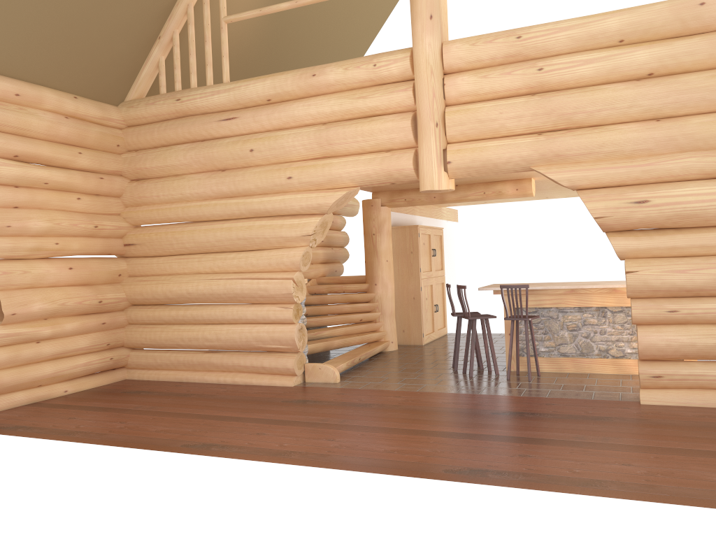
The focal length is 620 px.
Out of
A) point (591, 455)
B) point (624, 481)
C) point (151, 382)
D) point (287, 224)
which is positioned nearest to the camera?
point (624, 481)

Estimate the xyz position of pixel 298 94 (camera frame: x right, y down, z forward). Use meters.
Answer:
(-0.85, -2.46, 8.79)

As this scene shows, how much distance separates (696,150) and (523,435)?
12.2 ft

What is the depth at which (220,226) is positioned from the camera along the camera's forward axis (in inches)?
367

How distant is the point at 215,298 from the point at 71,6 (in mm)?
4421

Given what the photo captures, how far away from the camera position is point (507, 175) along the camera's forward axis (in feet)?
33.7

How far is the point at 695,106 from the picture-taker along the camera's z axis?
679 cm

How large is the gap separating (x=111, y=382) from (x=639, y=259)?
7.76m

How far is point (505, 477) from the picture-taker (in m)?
4.85

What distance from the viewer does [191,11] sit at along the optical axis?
9589 millimetres

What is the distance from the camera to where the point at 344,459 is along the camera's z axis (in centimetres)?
547

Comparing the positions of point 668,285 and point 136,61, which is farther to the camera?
point 136,61

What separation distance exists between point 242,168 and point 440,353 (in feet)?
15.9

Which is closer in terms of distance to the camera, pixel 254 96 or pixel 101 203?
pixel 254 96

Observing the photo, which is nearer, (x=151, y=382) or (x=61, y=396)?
(x=61, y=396)

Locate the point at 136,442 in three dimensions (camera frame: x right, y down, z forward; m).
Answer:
(-2.24, 1.76, 6.29)

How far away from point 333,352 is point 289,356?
316 centimetres

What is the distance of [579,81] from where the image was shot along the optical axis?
7311 millimetres

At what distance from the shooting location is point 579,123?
7290 millimetres

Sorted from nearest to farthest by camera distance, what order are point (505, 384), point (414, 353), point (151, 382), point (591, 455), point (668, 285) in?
point (591, 455), point (668, 285), point (505, 384), point (151, 382), point (414, 353)

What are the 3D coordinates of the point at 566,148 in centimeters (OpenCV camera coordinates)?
(244, -140, 726)

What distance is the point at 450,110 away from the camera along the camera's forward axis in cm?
783

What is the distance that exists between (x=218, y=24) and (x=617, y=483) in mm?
9325
